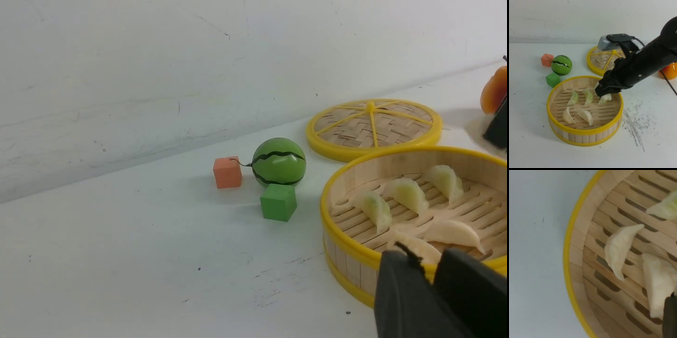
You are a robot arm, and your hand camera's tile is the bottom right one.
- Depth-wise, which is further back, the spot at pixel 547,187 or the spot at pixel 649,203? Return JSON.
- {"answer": "spot at pixel 547,187"}
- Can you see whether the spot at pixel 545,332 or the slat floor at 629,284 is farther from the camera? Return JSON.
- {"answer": "spot at pixel 545,332"}
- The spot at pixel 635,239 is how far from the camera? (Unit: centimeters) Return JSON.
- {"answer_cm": 25.4}
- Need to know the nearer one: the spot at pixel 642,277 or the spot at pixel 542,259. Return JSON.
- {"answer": "spot at pixel 642,277"}
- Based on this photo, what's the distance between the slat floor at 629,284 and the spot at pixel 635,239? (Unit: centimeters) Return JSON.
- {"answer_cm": 4.7}
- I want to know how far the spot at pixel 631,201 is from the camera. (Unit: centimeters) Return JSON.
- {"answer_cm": 26.5}
